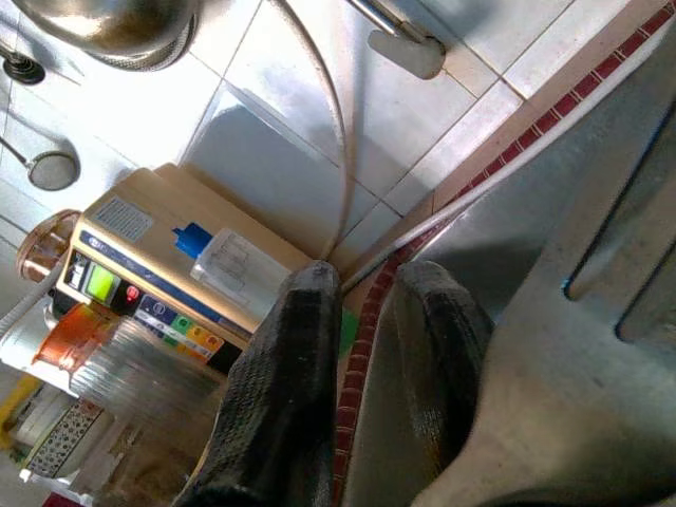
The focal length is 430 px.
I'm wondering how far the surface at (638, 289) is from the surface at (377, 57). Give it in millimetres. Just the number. 425
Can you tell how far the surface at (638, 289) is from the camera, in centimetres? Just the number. 6
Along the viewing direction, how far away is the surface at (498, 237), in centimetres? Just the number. 42
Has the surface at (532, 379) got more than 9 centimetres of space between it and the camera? no
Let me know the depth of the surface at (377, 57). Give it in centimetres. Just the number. 44
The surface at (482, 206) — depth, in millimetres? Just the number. 403
